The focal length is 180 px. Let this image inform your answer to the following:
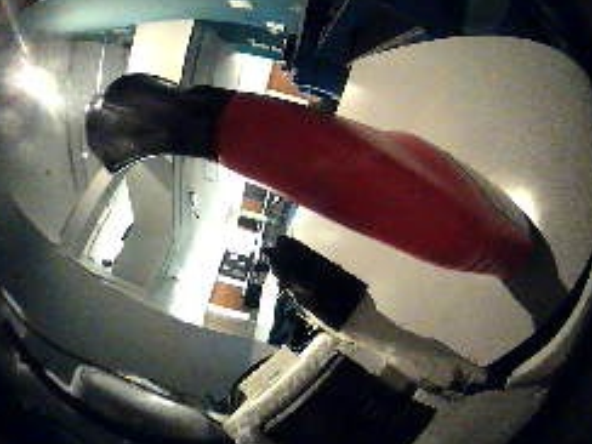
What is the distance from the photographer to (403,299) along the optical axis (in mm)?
212

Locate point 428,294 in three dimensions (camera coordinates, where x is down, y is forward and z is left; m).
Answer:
(0.086, 0.178, -0.150)

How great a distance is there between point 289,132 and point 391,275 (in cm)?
26.2

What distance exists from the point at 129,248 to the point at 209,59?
5421mm

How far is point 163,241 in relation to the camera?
4182mm

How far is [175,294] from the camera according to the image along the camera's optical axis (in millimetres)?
4180

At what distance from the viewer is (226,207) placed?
656.7cm

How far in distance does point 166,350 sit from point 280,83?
7.440 m

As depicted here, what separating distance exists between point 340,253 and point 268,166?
1.283 feet

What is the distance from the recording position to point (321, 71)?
6.915 ft

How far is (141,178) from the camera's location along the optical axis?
3454 millimetres

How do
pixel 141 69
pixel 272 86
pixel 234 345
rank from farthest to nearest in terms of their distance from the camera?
pixel 272 86
pixel 141 69
pixel 234 345

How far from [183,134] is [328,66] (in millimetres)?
3037

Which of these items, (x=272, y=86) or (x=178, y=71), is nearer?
(x=178, y=71)

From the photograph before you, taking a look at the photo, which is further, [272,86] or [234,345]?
[272,86]

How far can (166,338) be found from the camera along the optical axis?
1.586 metres

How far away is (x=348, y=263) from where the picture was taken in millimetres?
377

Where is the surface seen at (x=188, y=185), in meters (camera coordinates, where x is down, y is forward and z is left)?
(-0.915, 4.290, 2.858)

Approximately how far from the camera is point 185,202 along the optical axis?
4.372 m

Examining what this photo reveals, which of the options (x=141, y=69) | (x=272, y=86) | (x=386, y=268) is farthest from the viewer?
(x=272, y=86)

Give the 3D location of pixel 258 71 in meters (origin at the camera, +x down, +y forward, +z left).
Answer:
(-5.265, 5.031, 1.234)

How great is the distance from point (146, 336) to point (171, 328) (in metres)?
0.320

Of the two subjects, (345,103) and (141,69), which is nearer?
(345,103)
